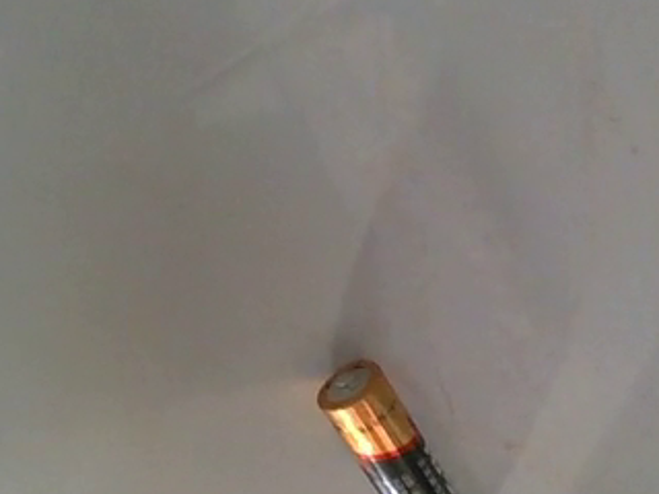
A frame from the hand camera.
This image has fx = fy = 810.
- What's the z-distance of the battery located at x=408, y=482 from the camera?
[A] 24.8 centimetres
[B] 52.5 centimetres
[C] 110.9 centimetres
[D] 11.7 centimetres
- D
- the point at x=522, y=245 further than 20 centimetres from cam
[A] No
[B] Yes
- A
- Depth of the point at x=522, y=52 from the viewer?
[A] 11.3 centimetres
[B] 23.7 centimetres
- A
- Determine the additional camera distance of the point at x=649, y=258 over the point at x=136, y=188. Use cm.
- 2.3 centimetres
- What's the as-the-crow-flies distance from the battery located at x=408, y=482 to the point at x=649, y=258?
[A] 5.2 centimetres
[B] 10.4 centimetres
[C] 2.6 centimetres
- A
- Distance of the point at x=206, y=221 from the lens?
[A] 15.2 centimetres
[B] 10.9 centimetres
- B
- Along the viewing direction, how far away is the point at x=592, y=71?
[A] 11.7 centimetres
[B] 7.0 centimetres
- A
